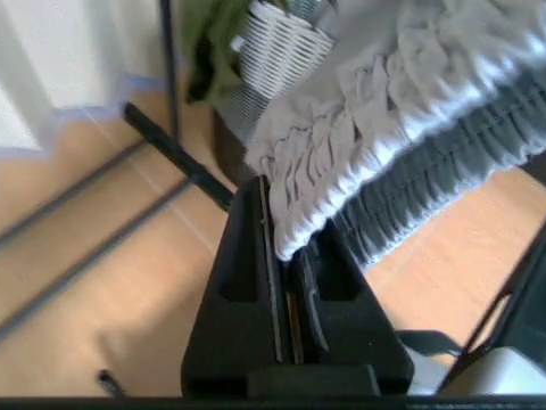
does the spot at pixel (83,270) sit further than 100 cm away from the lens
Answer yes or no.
No
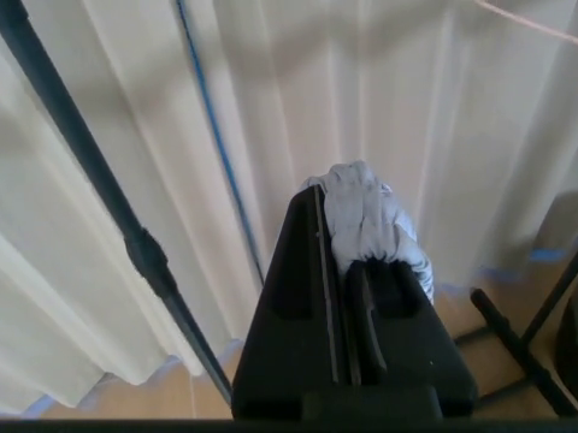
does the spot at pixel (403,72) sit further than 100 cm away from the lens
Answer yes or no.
No
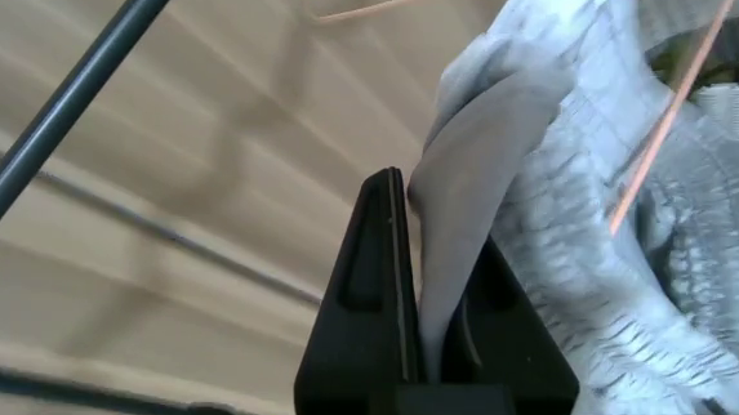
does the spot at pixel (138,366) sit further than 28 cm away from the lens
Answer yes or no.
Yes
